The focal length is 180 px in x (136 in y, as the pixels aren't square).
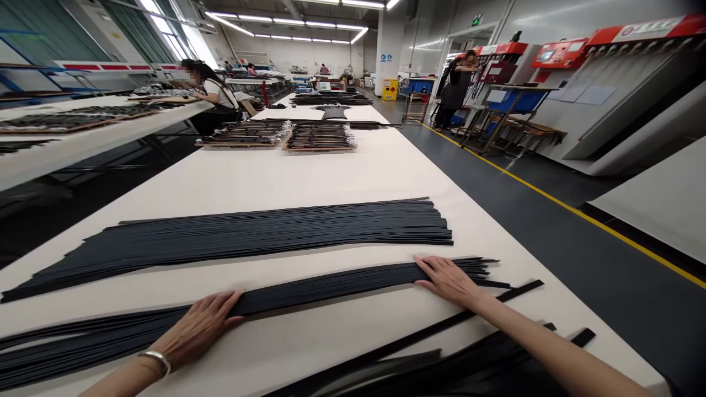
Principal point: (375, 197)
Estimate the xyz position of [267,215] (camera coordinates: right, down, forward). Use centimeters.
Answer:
(-31.9, 6.9, 52.1)

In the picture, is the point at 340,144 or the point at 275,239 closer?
the point at 275,239

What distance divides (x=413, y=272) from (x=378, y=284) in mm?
90

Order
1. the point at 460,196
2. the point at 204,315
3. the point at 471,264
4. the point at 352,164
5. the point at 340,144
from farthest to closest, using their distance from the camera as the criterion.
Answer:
the point at 340,144
the point at 352,164
the point at 460,196
the point at 471,264
the point at 204,315

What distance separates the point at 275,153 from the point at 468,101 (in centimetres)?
369.2

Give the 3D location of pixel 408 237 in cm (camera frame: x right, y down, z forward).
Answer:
(9.5, 15.4, 51.3)

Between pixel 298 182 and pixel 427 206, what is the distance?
49.4cm

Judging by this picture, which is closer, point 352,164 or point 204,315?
point 204,315

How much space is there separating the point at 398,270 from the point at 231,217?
0.489 metres

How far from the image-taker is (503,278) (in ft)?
1.408

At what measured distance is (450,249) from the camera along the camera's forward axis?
0.487m

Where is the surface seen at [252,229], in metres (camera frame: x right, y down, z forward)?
(-0.343, 0.119, 0.494)

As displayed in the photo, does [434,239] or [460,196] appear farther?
[460,196]

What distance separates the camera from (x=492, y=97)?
7.174 ft

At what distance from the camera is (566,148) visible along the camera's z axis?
247.5cm

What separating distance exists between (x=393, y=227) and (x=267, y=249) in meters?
0.360

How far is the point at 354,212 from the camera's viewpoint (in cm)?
58.4

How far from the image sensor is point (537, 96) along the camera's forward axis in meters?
2.209

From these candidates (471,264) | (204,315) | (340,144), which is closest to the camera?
(204,315)

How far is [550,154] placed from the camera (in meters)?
2.662

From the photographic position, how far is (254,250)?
47.4cm

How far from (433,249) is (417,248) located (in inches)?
1.80

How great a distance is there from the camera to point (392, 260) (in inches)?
17.76
